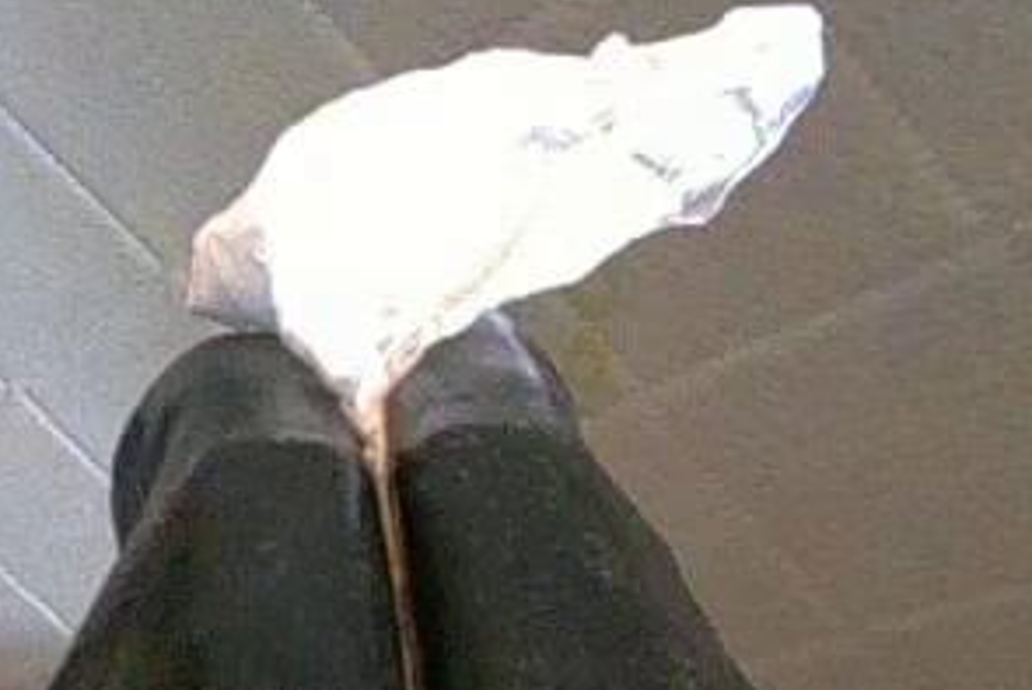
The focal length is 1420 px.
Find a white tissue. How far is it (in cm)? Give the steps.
Pixel: (446, 194)
Edge pixels: (446, 68), (580, 278)
Size in the image = √((580 - 446)² + (278 - 68)²) = 249 px
Real size ≈ 1.7 cm
Distance from the camera = focal length · real size / size in the image = 1420 · 1.7 / 249 = 9.7 cm
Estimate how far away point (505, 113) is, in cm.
9.3
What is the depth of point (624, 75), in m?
0.095
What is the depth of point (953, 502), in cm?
35.5
